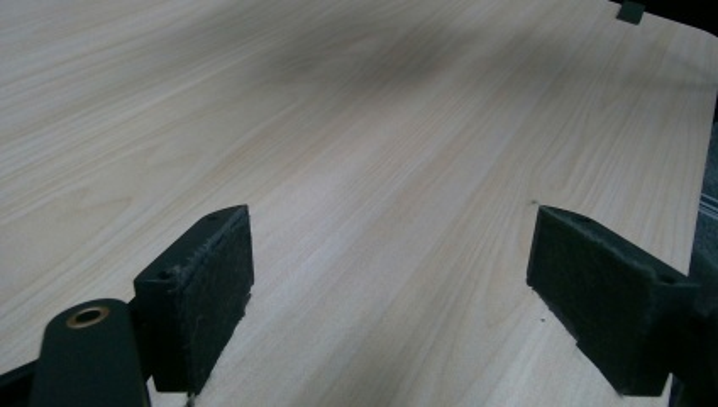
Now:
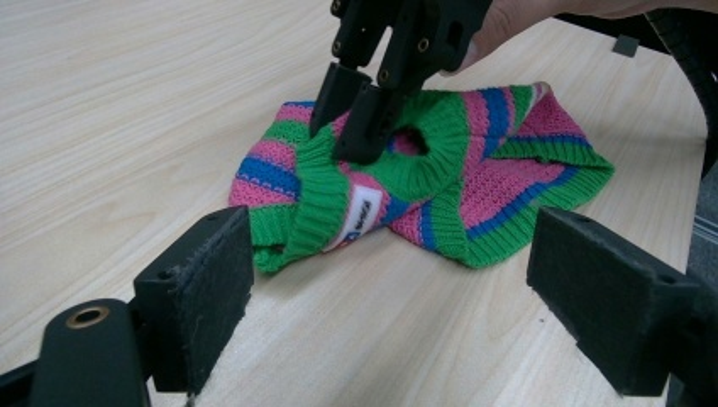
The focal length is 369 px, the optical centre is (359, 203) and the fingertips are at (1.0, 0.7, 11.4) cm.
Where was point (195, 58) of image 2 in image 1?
[174, 30]
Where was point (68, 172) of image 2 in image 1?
[36, 156]
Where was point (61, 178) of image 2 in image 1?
[29, 163]
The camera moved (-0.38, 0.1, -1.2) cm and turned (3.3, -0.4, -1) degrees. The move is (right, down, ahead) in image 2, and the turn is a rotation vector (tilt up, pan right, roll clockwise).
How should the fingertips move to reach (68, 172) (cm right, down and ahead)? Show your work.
Match in image 1: (36, 156)
Lens distortion: small
With the camera's turn undone = (36, 156) rotated by (-3.3, 0.4, 1) degrees = (43, 172)
Parallax in x = 43 - 68 = -25 px
Pixels from centre = 43 - 359 = -316 px
Depth = (focal length · move right - pixels from centre · move ahead) / parallax = (369 · (-0.38) - (-316) · (-1.2)) / (-25) = (-140.22 - 379.2) / (-25) = -519.42 / (-25) = 20.8 cm
Right of the camera ≈ -16.6 cm
Down from the camera ≈ -1.8 cm
Offset = (right, down, depth) - fingertips = (-16.6, -1.8, 20.8) - (1.0, 0.7, 11.4) = (-17.6, -2.5, 9.4) cm
Between the fingers? no
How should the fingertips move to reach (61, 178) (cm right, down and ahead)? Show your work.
Match in image 1: (29, 163)
Lens distortion: small
With the camera's turn undone = (29, 163) rotated by (-3.3, 0.4, 1) degrees = (36, 179)
Parallax in x = 36 - 61 = -25 px
Pixels from centre = 36 - 359 = -323 px
Depth = (focal length · move right - pixels from centre · move ahead) / parallax = (369 · (-0.38) - (-323) · (-1.2)) / (-25) = (-140.22 - 387.6) / (-25) = -527.82 / (-25) = 21.1 cm
Right of the camera ≈ -17.2 cm
Down from the camera ≈ -1.4 cm
Offset = (right, down, depth) - fingertips = (-17.2, -1.4, 21.1) - (1.0, 0.7, 11.4) = (-18.2, -2.1, 9.7) cm
Between the fingers? no
